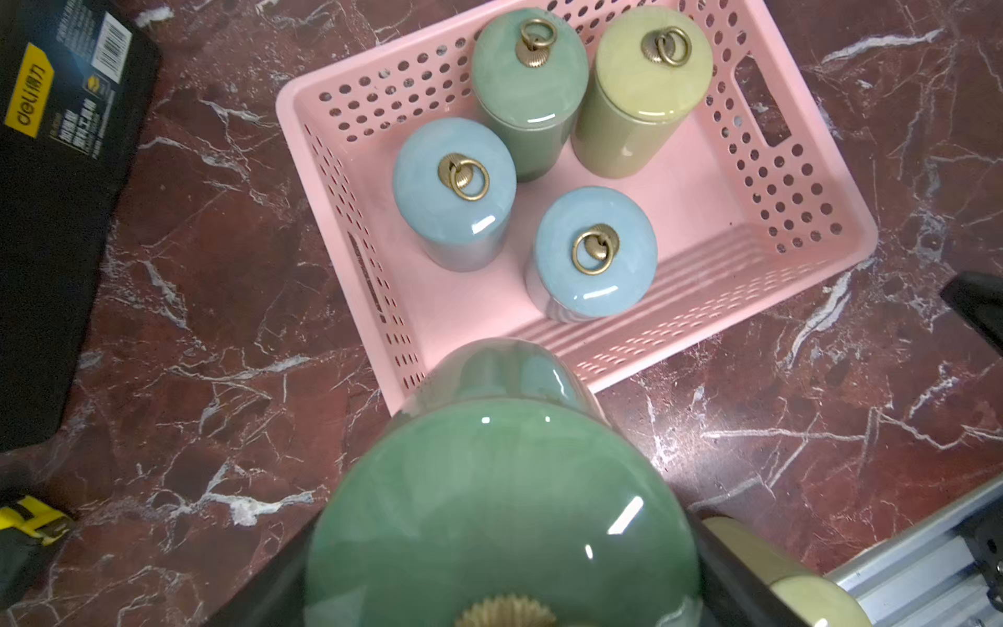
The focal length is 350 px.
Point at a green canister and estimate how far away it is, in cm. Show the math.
Position in the image: (531, 59)
Endpoints: (481, 109), (588, 73)
Apparent size = √((588 − 481)² + (109 − 73)²) = 113 px
Physical size ≈ 7.5 cm
Distance from the camera = focal length × physical size / apparent size = 350 × 7.5 / 113 = 23.2 cm
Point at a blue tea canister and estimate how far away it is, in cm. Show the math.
Position in the image: (454, 168)
Endpoints: (393, 179), (511, 207)
Apparent size = √((511 − 393)² + (207 − 179)²) = 121 px
Physical size ≈ 7.6 cm
Distance from the camera = focal length × physical size / apparent size = 350 × 7.6 / 121 = 22.0 cm
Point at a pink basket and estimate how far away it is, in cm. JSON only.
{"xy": [743, 253], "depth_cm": 31.7}
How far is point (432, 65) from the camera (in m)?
0.260
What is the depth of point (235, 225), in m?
0.307
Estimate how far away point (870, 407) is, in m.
0.309
